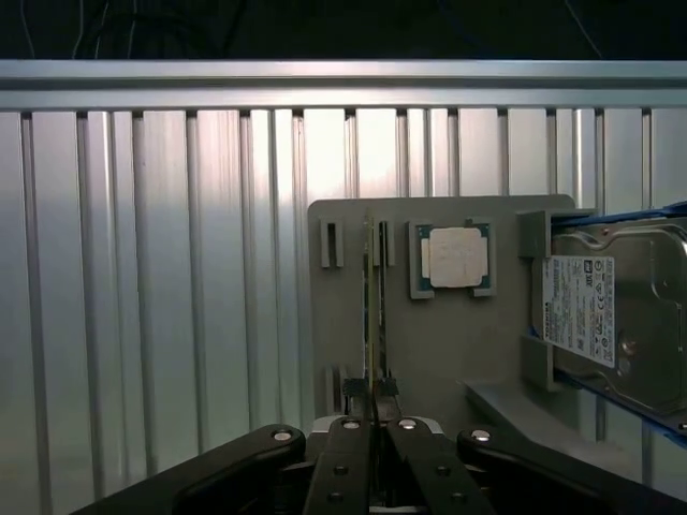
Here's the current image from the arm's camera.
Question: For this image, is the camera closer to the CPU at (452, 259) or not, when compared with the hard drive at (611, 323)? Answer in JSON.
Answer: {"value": false}

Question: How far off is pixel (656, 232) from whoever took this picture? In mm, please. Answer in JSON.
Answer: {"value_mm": 200}

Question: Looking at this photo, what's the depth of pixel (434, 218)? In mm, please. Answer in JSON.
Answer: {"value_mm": 318}

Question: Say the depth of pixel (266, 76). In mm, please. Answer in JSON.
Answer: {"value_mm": 318}

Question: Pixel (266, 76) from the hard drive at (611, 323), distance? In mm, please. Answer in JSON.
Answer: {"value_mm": 283}

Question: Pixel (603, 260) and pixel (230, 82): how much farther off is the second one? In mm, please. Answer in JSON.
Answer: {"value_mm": 82}

